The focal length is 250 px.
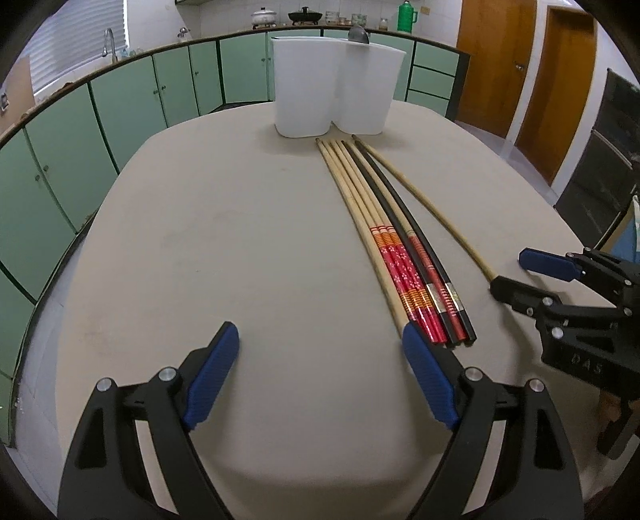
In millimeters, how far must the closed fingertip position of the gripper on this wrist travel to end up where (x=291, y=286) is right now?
29

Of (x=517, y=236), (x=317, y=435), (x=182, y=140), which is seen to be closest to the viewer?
(x=317, y=435)

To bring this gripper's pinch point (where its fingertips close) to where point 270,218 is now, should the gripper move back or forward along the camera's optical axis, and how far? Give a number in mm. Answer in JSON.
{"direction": "forward", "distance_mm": 43}

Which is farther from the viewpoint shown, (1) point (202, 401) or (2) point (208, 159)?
(2) point (208, 159)

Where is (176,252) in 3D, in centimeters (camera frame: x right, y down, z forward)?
(-10.2, -0.7, 15.2)

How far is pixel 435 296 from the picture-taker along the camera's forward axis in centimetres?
13.3

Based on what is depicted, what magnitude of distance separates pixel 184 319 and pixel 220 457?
0.258 feet

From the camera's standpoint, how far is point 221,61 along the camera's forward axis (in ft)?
4.992

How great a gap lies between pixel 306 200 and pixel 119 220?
183mm

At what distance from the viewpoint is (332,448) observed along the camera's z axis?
87mm

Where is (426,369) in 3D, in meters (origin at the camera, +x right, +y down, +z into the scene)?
(0.041, 0.042, 0.083)

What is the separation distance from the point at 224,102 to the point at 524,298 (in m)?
2.588

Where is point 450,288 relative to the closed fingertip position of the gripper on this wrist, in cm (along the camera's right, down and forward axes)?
(8.0, -1.9, 0.7)

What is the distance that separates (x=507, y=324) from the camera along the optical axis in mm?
124

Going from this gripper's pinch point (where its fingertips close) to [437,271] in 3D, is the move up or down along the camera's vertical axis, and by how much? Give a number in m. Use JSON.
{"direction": "up", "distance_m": 0.029}

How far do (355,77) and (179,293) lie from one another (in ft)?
0.867

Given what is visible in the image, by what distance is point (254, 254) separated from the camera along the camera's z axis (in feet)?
0.501

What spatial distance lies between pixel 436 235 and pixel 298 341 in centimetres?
12.6

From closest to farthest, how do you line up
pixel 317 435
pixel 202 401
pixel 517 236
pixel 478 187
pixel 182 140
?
pixel 202 401 < pixel 317 435 < pixel 517 236 < pixel 478 187 < pixel 182 140

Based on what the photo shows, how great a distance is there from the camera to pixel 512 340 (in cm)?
11.7

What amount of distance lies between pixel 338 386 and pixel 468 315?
89mm

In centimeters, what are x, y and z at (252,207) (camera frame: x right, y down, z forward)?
(-5.3, -4.2, 18.1)

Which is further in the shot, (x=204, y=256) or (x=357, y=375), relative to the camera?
(x=204, y=256)

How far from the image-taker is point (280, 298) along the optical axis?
0.134 m

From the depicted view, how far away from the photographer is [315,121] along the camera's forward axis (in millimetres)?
248

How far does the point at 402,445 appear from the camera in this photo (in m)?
0.087
